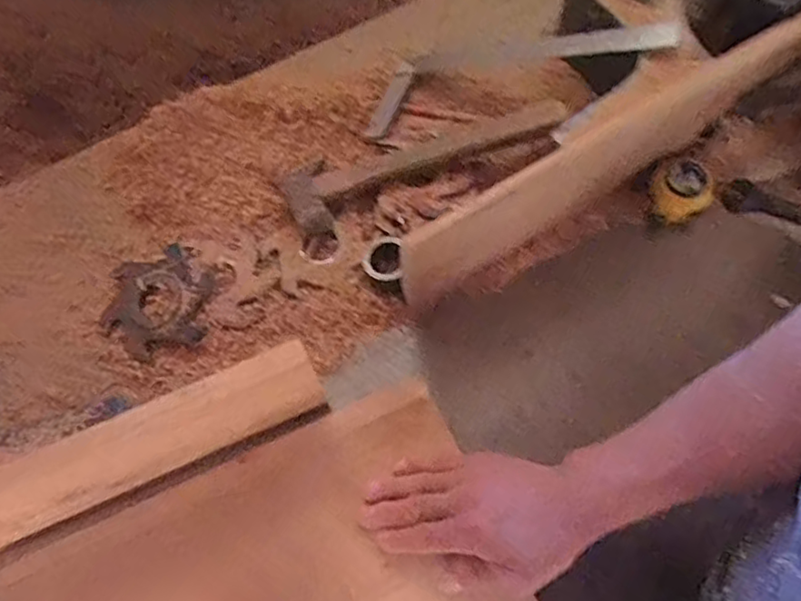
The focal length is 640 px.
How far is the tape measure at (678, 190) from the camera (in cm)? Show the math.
Edges: (648, 190), (716, 191)
Actual size parallel to the image plane ≈ 6.6 cm
Apparent size = √((716 - 648)² + (191 - 190)²) = 68 px
Depth = focal length · actual size / apparent size = 640 · 6.6 / 68 = 62.1 cm
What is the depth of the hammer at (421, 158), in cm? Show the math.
Edges: (283, 196), (567, 114)
Actual size parallel to the image plane ≈ 29.7 cm
Apparent size = √((567 - 283)² + (196 - 114)²) = 296 px
Depth = focal length · actual size / apparent size = 640 · 29.7 / 296 = 64.2 cm
